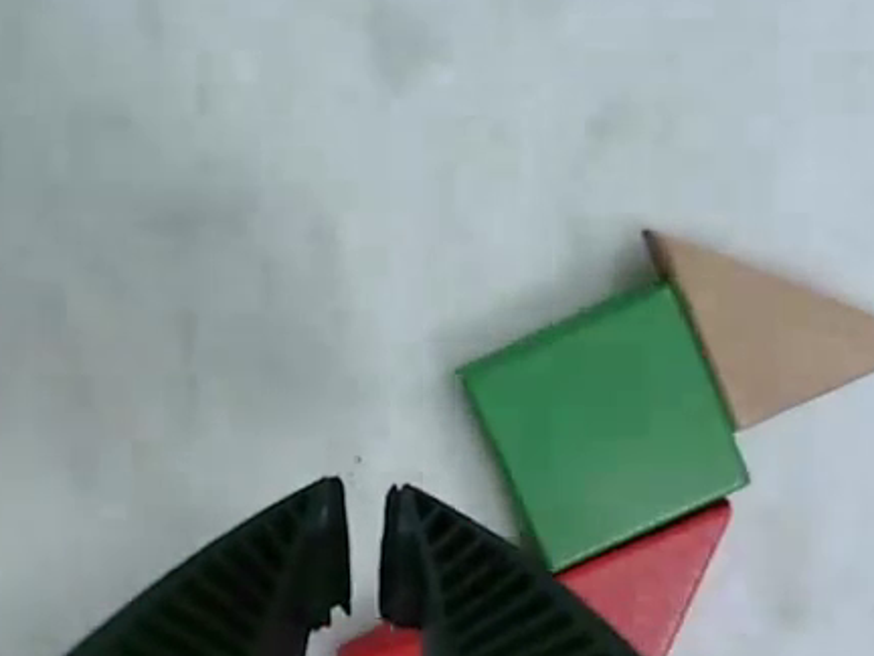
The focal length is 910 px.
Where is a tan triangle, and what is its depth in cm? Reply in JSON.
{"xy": [777, 333], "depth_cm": 14.4}
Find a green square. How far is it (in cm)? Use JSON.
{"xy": [603, 418], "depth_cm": 14.3}
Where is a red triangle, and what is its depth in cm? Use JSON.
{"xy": [650, 586], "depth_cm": 14.3}
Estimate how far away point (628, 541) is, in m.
0.14
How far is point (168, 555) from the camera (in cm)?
15.0
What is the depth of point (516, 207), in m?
0.14
